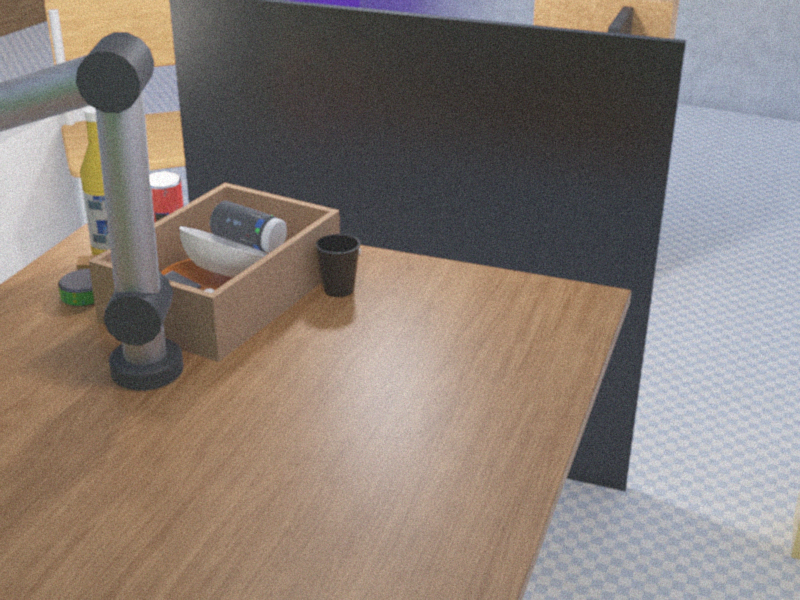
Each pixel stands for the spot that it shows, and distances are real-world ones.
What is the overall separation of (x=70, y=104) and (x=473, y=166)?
40.62 inches

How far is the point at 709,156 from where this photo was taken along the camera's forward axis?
4497mm

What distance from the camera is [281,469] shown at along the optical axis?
1555mm

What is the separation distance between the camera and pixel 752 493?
2.623 meters

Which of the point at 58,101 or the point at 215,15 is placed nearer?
the point at 58,101

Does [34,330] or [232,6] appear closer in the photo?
[34,330]

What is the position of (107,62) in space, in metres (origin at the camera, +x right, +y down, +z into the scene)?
(-0.392, -0.318, 1.475)

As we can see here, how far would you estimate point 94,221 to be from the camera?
203.9 centimetres

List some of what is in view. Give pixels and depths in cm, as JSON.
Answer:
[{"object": "bowl", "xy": [218, 253], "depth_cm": 186.1}, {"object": "can", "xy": [76, 288], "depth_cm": 194.2}]

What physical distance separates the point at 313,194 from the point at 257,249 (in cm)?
60.0

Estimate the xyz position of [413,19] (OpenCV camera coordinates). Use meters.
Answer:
(0.028, -0.576, 2.259)

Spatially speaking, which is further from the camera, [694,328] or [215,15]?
[694,328]

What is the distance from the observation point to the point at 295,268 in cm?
194.3

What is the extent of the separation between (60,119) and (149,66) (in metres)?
2.117

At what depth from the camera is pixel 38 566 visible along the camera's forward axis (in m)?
1.382

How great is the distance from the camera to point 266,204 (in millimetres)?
2096

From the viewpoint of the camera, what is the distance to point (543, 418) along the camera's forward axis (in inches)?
65.58

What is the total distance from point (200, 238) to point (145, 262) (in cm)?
22.1
